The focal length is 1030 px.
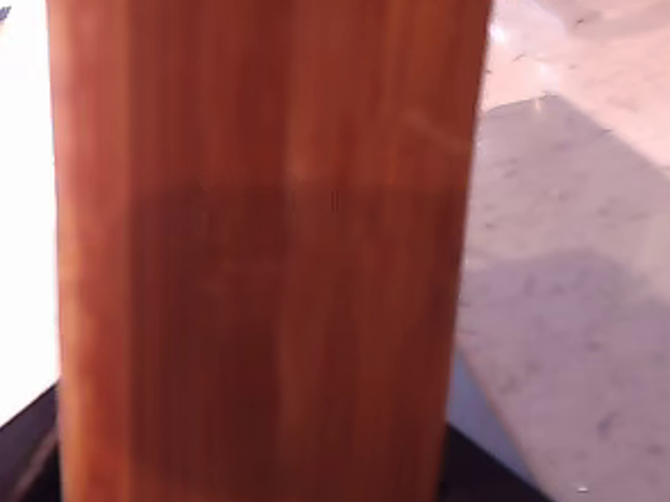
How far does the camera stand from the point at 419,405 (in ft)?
0.334

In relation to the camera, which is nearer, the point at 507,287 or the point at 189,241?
the point at 189,241

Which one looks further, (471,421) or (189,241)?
(471,421)

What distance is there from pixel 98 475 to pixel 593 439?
22.1 cm

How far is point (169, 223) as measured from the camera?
90 millimetres

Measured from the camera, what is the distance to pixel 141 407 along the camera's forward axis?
0.096 m

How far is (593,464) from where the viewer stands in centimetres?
29.0

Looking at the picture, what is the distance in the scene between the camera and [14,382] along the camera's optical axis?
1.312 feet

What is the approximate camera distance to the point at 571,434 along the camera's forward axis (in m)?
0.301

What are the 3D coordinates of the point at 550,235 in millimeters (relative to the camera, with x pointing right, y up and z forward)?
(79, 6, 395)

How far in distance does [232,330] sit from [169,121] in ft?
0.069

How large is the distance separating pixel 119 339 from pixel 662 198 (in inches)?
13.14

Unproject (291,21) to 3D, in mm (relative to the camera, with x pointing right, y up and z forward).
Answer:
(-3, 19, 84)

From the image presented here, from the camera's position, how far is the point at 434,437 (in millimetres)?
104

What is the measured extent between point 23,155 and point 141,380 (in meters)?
0.577

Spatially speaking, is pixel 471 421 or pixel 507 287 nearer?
pixel 471 421

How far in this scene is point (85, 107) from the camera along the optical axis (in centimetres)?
8.4

